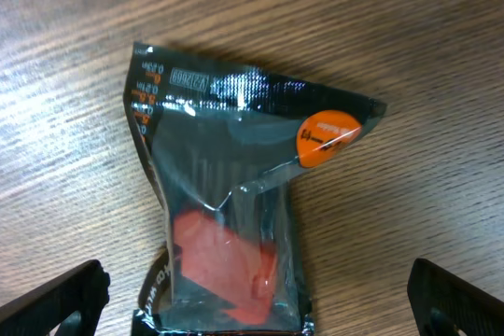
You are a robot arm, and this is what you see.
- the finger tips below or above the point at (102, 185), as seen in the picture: below
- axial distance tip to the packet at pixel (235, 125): 1.7 cm
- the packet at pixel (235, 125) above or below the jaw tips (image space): above
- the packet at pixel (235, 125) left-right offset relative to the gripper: 0.6 cm to the left
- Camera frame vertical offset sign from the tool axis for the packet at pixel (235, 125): up
